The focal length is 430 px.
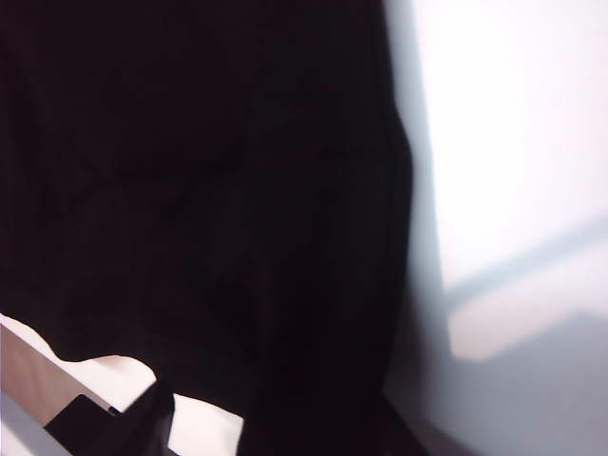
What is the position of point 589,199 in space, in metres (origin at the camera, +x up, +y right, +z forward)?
(0.004, 0.046, 0.071)

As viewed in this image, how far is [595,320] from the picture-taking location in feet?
0.25

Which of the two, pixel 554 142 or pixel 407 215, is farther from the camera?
pixel 407 215

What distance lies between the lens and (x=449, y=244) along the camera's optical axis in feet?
0.29

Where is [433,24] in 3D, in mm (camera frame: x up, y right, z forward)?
(36, 22, 78)

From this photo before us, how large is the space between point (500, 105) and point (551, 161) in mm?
13

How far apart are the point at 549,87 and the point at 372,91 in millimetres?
32

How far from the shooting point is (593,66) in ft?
0.22

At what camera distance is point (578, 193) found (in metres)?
0.07

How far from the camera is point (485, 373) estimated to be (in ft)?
0.29

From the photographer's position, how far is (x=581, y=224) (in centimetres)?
7.3

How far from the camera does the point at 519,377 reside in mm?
85

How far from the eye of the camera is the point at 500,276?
0.08m

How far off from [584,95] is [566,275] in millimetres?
30

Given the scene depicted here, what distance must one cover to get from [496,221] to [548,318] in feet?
0.07
